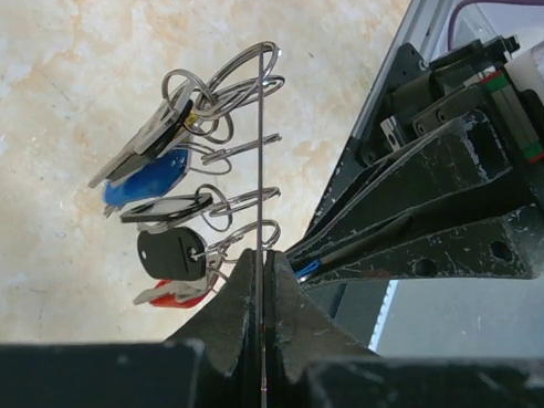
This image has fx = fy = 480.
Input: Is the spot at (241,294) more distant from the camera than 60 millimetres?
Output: yes
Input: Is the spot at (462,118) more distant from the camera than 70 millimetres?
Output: yes
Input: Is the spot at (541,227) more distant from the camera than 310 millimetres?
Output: no
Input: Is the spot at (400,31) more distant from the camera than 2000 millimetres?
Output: no
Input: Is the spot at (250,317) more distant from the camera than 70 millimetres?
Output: yes
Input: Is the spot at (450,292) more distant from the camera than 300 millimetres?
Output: yes
